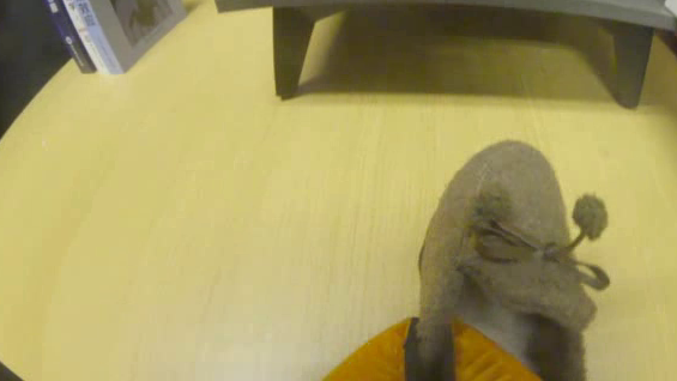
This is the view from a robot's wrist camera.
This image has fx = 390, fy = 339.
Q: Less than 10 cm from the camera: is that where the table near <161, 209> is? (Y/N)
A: N
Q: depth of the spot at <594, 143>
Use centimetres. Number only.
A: 26.6
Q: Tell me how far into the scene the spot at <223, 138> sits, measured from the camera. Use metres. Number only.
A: 0.332
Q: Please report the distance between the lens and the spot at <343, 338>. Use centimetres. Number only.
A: 21.4
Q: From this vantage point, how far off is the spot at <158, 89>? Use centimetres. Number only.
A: 40.3
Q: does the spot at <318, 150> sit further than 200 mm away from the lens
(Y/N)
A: Y
